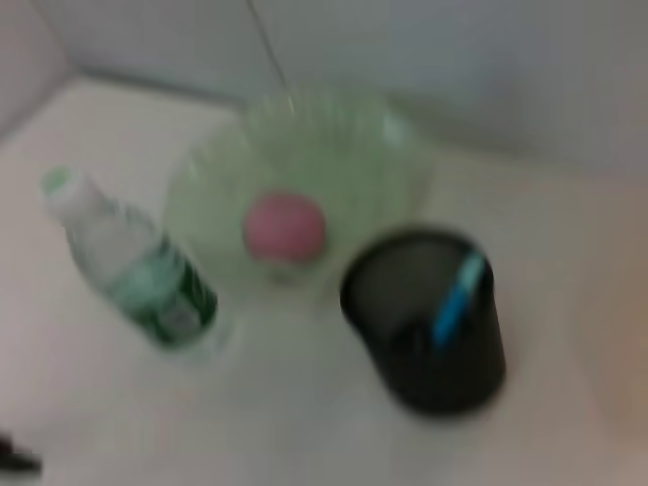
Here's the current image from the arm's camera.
Judge whether the peach at (285, 227) lies more than 19 centimetres away from the camera. Answer yes or no.
Answer:
Yes.
how far away is the spot at pixel (306, 155) from the camera in this shot
Answer in a sentence.
Answer:
As far as I can tell, the spot at pixel (306, 155) is 56.7 centimetres from the camera.
What's the depth to the plate at (384, 151)? Answer in a sentence.
Answer:
Looking through the camera, the plate at (384, 151) is about 50.7 centimetres away.
what is distance of the spot at pixel (132, 252) to the camera
Answer in a sentence.
Answer:
From where the picture was taken, the spot at pixel (132, 252) is about 38.3 centimetres away.
I'd like the distance from the camera to the spot at pixel (31, 172). Answer in a sentence.
Answer:
Relative to the camera, the spot at pixel (31, 172) sits at a depth of 71.9 centimetres.
Check if the spot at pixel (277, 312) is closer to camera than the spot at pixel (443, 295). Answer yes or no.
Answer:
No.
Is the camera more than 100 centimetres away from the spot at pixel (139, 424)? Answer yes or no.
Answer:
No.
